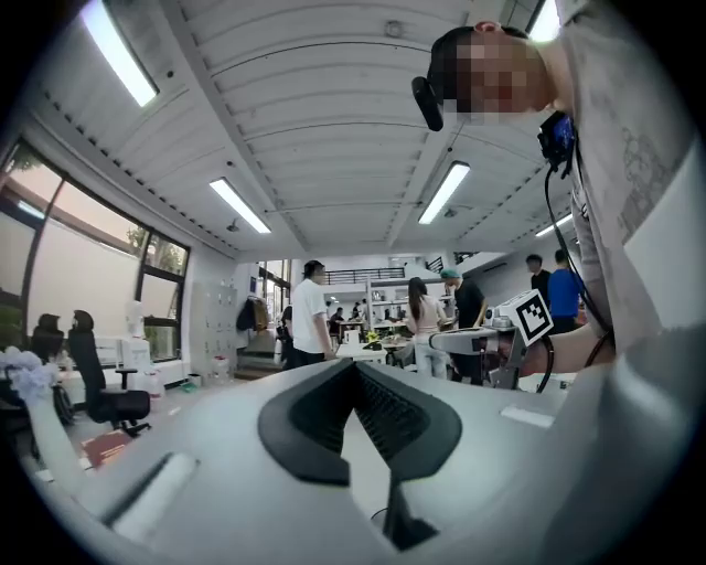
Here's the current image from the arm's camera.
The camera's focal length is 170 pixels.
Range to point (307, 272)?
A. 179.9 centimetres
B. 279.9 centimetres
A
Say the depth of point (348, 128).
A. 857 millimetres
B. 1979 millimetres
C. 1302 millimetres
C
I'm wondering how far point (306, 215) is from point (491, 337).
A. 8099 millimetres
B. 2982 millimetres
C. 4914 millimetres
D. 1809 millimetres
B
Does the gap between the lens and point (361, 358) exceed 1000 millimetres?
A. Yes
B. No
A
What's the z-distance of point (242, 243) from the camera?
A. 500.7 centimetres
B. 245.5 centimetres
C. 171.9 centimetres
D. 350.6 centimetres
D
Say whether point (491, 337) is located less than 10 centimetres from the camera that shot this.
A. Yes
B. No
B
